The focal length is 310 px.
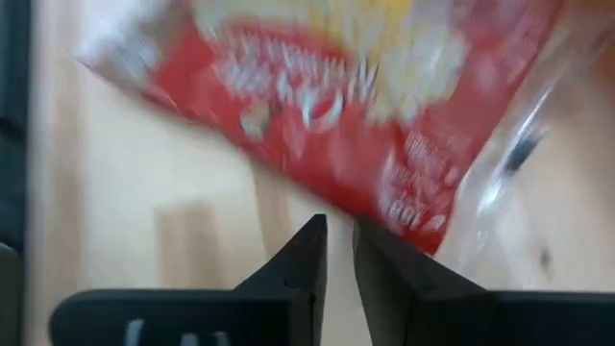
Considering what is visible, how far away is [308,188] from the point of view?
0.381ft

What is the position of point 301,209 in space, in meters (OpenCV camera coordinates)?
(-0.004, 0.012, 0.117)

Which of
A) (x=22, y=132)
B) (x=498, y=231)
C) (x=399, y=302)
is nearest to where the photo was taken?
(x=399, y=302)

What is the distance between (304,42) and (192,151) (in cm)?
6.2

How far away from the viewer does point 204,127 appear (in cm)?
12.8

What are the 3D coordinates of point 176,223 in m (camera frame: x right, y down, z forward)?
(-0.052, 0.018, 0.120)

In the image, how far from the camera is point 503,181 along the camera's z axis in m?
0.112

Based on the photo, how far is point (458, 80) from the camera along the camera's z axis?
11.7 centimetres

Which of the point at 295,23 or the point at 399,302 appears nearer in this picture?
the point at 399,302

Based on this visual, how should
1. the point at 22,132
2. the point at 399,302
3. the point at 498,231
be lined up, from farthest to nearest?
the point at 22,132 → the point at 498,231 → the point at 399,302

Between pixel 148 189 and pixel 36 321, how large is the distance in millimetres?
63

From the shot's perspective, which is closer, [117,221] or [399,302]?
[399,302]

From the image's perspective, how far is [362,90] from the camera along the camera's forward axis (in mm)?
117

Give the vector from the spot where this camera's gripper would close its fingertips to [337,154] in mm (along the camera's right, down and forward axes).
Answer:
(-1, -26, 2)

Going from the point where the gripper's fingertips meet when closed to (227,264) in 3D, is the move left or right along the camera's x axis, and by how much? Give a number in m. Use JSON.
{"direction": "left", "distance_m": 0.042}

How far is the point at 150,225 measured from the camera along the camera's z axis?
0.398 feet

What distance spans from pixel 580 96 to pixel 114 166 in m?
0.186

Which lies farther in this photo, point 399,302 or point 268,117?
point 268,117

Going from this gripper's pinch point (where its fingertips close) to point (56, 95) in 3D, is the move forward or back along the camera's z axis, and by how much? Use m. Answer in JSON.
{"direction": "forward", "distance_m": 0.032}

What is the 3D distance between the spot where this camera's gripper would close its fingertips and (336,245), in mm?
8

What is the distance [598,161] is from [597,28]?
0.185 ft

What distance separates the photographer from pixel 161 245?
11.9 centimetres

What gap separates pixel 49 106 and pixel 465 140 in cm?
17.7

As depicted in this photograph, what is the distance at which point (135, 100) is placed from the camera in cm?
13.4

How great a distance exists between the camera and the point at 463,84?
117 millimetres

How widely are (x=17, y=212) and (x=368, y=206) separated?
0.143 metres

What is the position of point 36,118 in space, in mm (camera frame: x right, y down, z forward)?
(-125, -26, 141)
